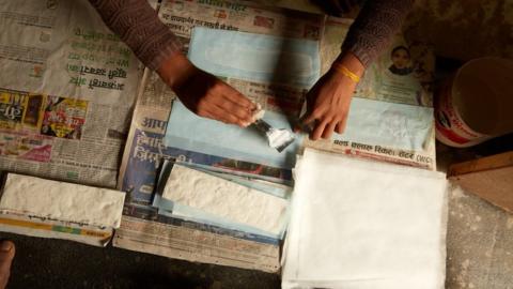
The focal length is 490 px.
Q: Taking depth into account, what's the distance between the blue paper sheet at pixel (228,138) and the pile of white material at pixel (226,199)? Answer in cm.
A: 10.4 cm
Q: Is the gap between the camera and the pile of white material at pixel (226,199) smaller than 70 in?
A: Yes.
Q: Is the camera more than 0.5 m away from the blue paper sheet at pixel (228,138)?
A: Yes.
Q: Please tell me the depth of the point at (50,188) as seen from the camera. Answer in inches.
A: I'd estimate 31.9 in.
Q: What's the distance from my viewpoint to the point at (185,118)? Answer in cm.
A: Roughly 84.2 cm.
